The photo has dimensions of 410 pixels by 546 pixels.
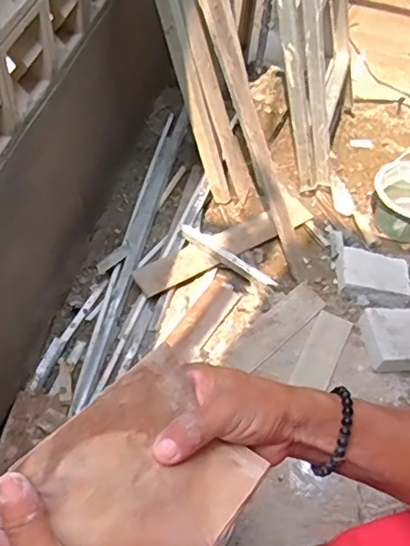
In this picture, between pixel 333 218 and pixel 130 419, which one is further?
pixel 333 218

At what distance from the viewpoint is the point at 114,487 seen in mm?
346

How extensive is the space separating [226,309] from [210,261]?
15.1 centimetres

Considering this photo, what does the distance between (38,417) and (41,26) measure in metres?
0.860

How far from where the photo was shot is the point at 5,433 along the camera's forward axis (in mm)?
1374

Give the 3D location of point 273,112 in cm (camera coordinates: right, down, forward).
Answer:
(24.6, -57.3, 216.3)

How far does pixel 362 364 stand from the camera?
156.4cm

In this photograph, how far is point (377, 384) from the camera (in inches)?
60.60

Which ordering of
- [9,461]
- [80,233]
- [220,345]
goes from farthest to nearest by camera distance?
[80,233] > [220,345] > [9,461]

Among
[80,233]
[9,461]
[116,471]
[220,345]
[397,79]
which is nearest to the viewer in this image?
[116,471]

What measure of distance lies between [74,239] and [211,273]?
16.01 inches

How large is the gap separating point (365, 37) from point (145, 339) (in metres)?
1.717

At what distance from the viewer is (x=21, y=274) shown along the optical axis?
4.541 ft

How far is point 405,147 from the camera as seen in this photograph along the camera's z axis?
6.969ft

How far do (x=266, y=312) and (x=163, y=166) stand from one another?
24.96 inches

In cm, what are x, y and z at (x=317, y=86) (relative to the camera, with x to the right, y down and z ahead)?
(31.7, -52.5, 171.0)

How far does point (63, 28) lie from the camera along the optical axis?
1.340 metres

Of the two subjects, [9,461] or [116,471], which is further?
[9,461]

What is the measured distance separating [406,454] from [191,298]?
48.45 inches

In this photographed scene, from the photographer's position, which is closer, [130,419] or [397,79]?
[130,419]

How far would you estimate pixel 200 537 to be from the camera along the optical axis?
36.4 cm

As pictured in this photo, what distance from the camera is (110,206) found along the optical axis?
1.844 m

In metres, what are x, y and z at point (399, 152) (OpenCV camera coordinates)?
(0.671, -0.413, 2.093)
